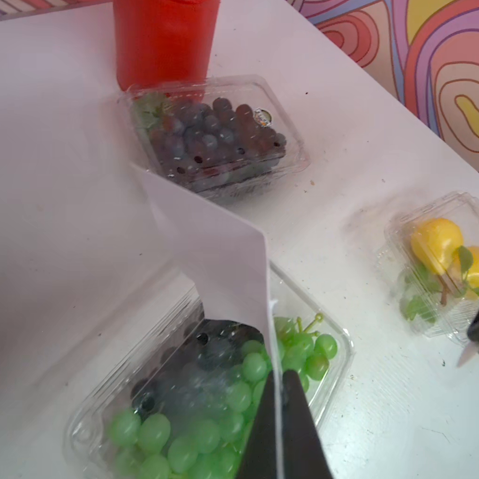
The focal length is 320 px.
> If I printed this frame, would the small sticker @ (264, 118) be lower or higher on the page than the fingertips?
higher
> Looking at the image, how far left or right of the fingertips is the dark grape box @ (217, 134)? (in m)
left 0.06
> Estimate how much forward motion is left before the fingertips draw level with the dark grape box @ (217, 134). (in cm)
25
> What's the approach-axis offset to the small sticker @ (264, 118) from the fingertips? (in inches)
11
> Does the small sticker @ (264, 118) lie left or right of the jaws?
left
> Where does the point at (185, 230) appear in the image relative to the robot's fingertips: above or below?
above
